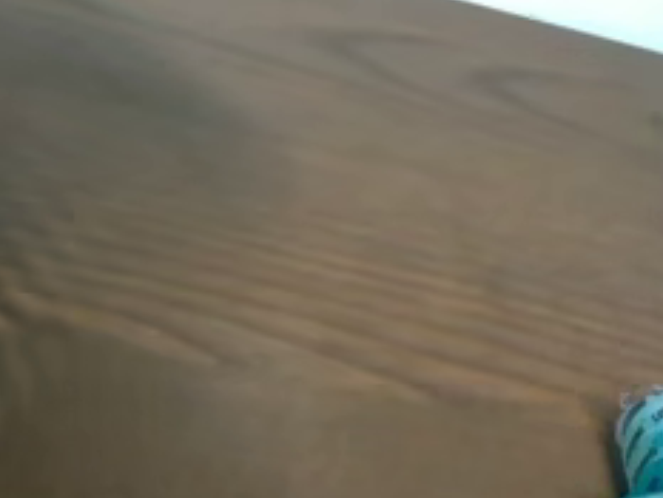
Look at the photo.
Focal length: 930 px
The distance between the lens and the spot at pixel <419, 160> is 43.6 cm.
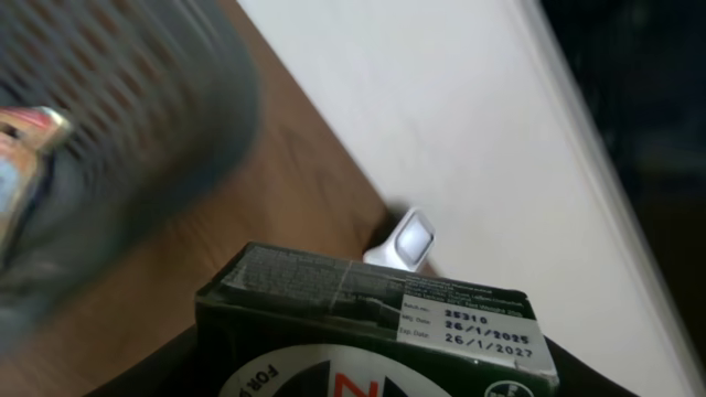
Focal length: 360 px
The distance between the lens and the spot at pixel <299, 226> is 56.8 cm.
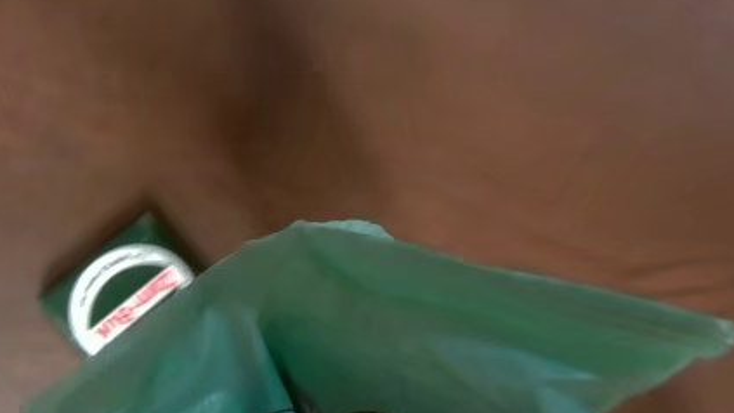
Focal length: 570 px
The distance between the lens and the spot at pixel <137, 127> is 28.8 cm.
